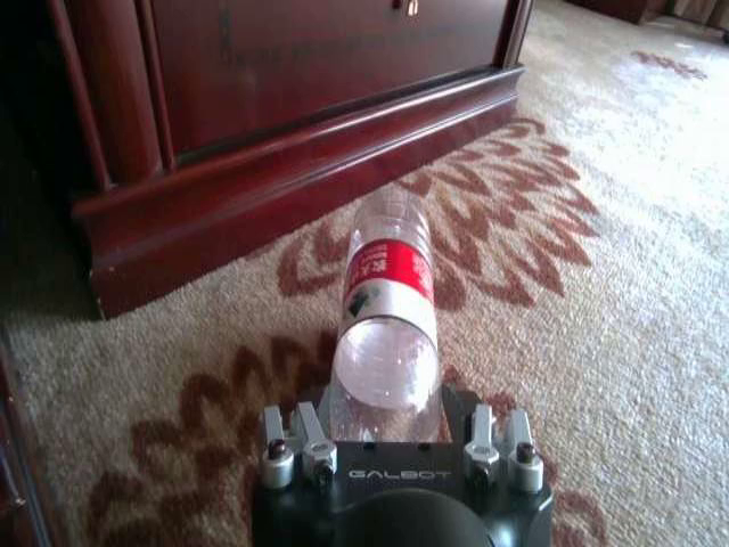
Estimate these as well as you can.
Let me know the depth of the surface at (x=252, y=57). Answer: It's 0.283 m away.
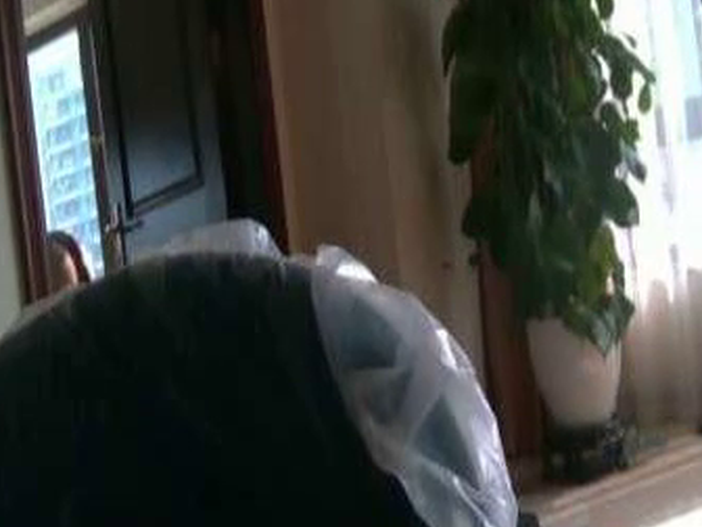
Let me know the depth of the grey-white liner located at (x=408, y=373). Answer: It's 0.202 m away.
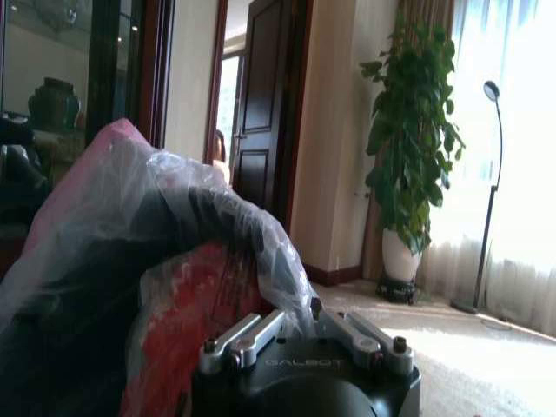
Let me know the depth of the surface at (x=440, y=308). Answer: It's 2.258 m away.
